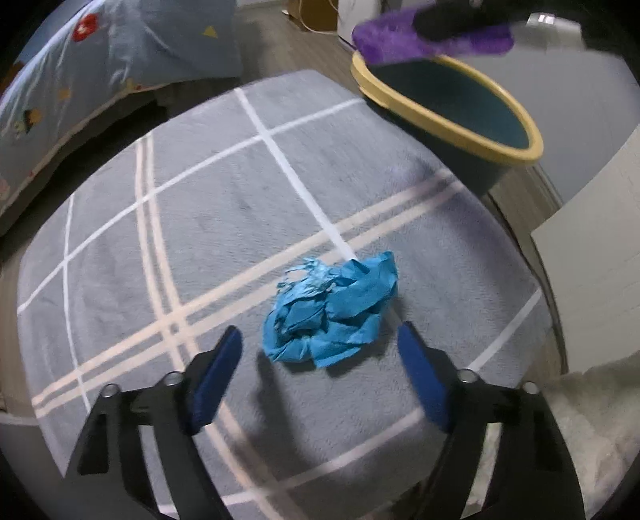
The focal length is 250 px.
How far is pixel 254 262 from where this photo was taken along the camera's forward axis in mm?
153

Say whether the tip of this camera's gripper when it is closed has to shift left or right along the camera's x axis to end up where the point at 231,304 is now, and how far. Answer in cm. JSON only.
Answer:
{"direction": "left", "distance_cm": 5.4}

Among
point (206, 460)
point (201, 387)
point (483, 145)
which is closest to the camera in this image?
point (201, 387)

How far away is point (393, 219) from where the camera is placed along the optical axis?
0.537ft

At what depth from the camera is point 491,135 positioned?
27.9 cm

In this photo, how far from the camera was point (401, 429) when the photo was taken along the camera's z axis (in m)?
0.114

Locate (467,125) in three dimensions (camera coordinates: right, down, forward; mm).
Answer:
(250, -236, 317)

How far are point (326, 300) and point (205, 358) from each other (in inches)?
2.32

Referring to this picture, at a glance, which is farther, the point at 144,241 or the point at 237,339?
the point at 144,241

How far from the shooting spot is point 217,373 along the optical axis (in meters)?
0.082

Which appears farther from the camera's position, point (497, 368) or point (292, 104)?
point (292, 104)

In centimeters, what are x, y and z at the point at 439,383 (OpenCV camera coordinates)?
(3.9, 3.9, 6.8)

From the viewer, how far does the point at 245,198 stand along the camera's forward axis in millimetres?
171

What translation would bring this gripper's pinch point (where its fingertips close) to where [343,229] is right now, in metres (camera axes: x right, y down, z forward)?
(0.016, -0.058, 0.031)

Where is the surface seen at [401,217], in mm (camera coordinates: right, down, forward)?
(57, -33, 164)

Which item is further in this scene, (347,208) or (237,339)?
(347,208)

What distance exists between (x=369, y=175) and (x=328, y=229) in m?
0.058

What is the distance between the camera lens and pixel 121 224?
165 millimetres

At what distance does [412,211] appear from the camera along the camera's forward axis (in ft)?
0.543

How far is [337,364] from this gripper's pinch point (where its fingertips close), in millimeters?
24

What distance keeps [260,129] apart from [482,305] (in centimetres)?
23.3

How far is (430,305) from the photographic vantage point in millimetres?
142

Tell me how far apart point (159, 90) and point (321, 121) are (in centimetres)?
44.3

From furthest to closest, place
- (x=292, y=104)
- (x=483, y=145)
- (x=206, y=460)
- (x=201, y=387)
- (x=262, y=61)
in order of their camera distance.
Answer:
(x=262, y=61) > (x=292, y=104) > (x=483, y=145) > (x=206, y=460) > (x=201, y=387)

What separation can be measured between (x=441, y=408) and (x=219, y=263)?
5.79 inches

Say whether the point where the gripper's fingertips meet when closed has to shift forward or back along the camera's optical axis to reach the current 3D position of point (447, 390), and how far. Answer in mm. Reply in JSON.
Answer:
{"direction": "back", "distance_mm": 67}

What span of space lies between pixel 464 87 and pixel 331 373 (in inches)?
17.11
